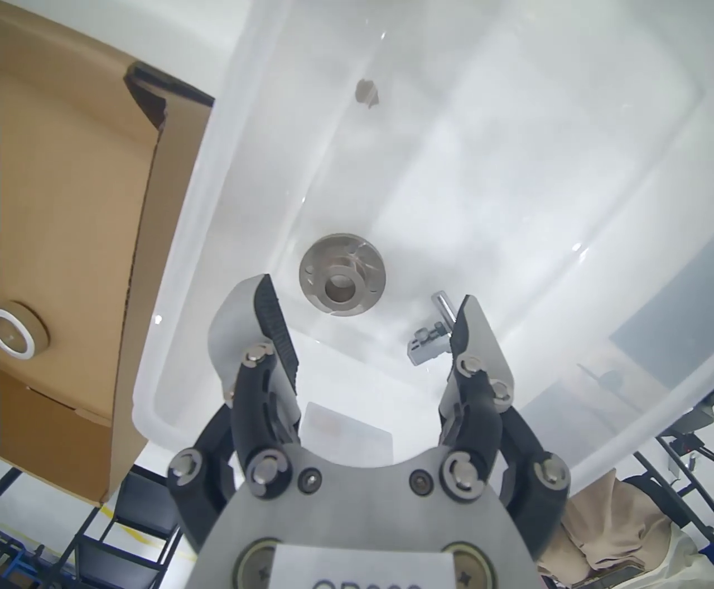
> Give me the depth of the round metal flange at (340, 275).
about 16.4cm
> Identify the one closer to the camera: the small metal fitting at (426, 339) or the small screw at (367, 92).
the small screw
> Can you estimate how far the small screw at (367, 92) is from the small metal fitting at (426, 339)?
about 15.2cm
> Let me know the depth of the point at (483, 347).
about 10.0cm
